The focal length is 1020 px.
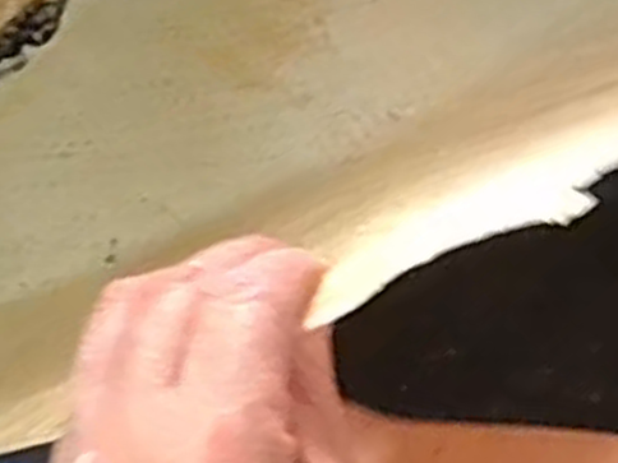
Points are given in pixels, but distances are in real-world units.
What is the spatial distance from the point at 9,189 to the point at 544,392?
1.114 feet

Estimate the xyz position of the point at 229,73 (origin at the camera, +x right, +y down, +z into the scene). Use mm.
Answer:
(-48, -98, 646)

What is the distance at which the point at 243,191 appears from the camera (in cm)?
60.2

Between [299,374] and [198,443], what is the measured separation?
0.04m

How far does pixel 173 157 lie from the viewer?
2.049 ft

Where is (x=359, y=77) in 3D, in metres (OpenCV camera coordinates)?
(0.031, -0.094, 0.627)

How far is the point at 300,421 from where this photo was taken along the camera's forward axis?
0.23m

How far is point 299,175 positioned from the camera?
60.0 cm

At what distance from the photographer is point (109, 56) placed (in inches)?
26.35

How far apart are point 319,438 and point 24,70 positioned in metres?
0.50

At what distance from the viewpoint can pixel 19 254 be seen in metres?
0.62

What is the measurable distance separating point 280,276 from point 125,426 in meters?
0.05

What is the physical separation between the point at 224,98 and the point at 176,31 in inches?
2.52

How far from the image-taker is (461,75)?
610 millimetres

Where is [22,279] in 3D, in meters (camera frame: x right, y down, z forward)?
(-0.160, 0.028, 0.613)

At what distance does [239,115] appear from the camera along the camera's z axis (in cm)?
63.0

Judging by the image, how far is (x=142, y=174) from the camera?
62.4 centimetres
